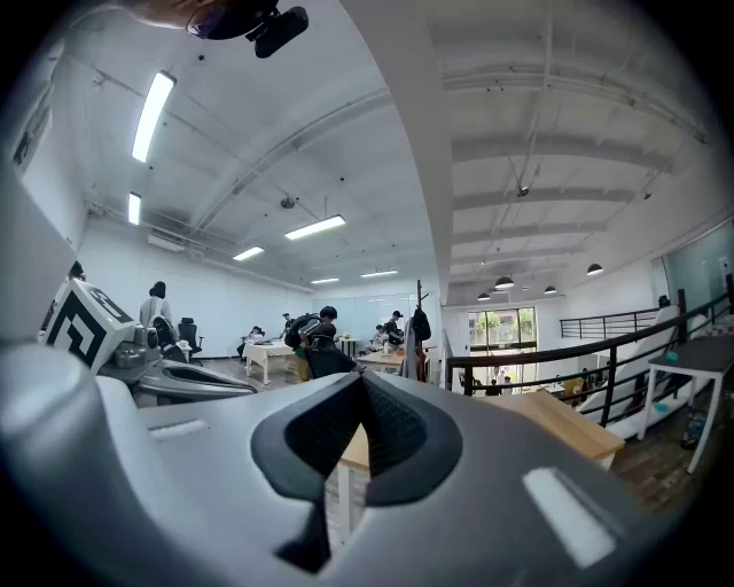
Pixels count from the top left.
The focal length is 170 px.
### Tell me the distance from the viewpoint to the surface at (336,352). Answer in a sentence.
That's 1.70 metres.

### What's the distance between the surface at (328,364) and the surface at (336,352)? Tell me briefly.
About 0.15 metres apart.

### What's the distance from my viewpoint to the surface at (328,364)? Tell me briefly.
About 1.69 metres from the camera.

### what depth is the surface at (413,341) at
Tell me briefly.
1.53 metres, roughly.

